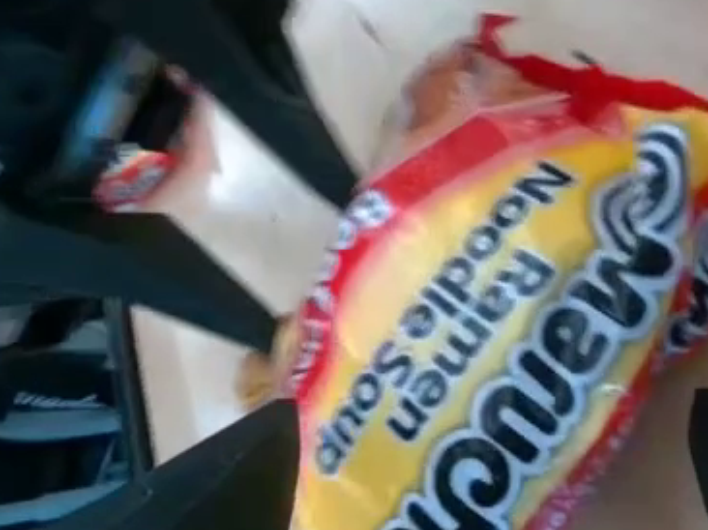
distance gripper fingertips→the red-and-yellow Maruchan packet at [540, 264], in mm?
30

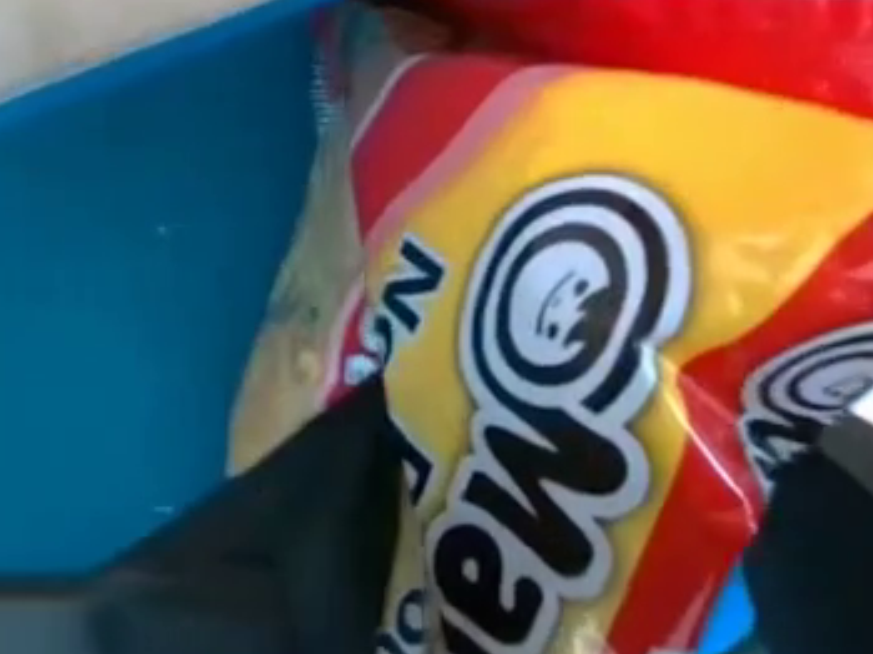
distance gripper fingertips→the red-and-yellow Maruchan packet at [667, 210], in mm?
48

